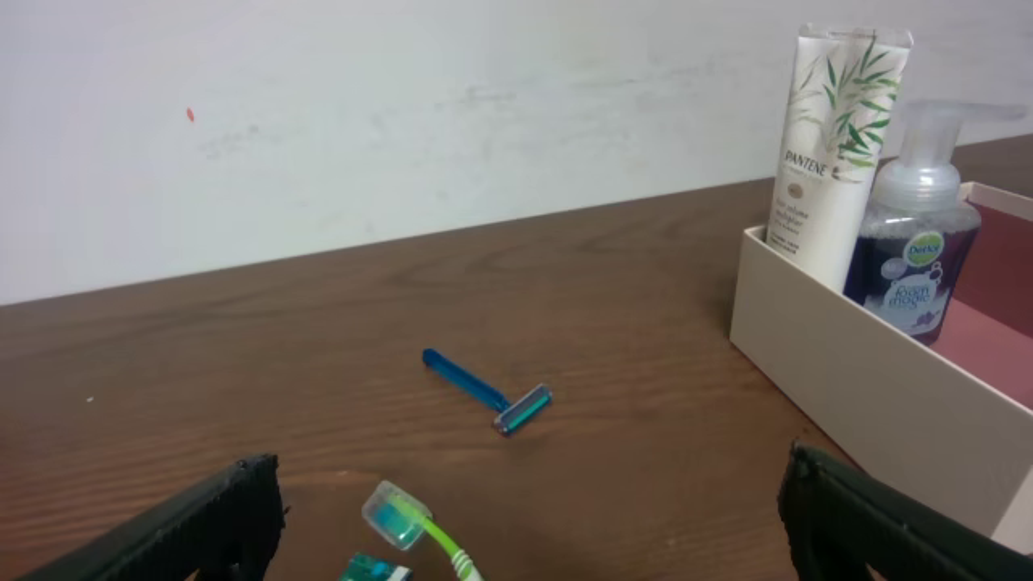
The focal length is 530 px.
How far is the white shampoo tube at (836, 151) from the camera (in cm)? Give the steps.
Physical size ≈ 5.1 cm
Edge pixels: (783, 136), (876, 162)
Size in pixels = sqrt((876 - 783)^2 + (162 - 136)^2) = 97 px
Distance = focal length * physical size / size in pixels = 530 * 5.1 / 97 = 27.9 cm
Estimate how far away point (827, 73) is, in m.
0.27
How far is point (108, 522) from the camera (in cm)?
30.4
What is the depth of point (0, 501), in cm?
32.7
